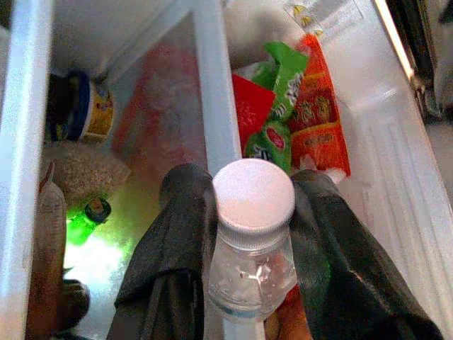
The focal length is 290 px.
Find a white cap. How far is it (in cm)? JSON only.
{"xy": [253, 189], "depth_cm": 9.1}
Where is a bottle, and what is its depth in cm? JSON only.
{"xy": [252, 273], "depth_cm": 11.4}
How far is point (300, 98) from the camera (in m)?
0.420
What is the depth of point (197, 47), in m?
0.309
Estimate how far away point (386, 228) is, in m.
0.590
